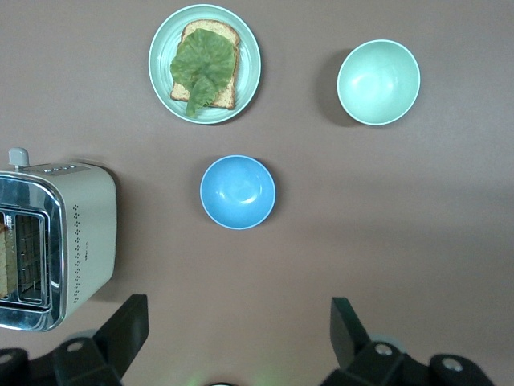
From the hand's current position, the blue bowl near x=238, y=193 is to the left.
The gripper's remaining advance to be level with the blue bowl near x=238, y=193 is 0.44 m.
